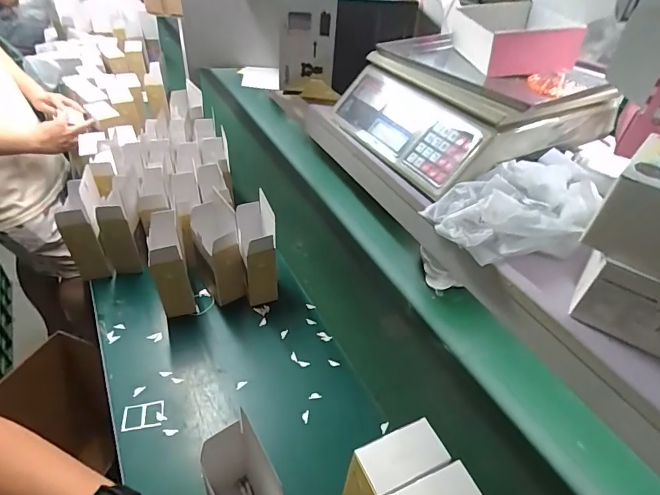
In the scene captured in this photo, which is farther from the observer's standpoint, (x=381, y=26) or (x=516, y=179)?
(x=381, y=26)

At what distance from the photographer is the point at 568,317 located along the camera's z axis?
396 mm

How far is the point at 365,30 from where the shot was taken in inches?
26.55

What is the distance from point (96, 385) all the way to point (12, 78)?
851mm

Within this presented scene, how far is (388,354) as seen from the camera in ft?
2.911

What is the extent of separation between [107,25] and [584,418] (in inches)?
82.27

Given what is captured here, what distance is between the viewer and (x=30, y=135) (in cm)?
106.7

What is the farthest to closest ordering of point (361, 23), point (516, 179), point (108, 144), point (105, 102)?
point (105, 102)
point (108, 144)
point (361, 23)
point (516, 179)

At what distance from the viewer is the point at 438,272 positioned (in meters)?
1.044

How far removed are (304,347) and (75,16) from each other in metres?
1.877

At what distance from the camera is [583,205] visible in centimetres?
42.4

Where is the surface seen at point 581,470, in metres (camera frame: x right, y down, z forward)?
(0.475, 0.422, 0.791)

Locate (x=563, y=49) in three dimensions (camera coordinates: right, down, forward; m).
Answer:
(0.311, -0.264, 0.558)

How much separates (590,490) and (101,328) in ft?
3.280

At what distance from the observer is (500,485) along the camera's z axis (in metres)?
0.779

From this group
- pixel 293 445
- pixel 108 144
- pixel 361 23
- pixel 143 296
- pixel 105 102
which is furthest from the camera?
pixel 105 102

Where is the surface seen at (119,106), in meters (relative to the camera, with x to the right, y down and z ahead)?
(-0.640, -0.429, 1.270)

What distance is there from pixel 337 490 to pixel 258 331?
0.344 metres

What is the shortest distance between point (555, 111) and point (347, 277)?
0.618m

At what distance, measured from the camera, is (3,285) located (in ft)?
5.466

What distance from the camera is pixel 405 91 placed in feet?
1.982

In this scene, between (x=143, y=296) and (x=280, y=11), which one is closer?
(x=280, y=11)

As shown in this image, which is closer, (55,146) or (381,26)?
(381,26)
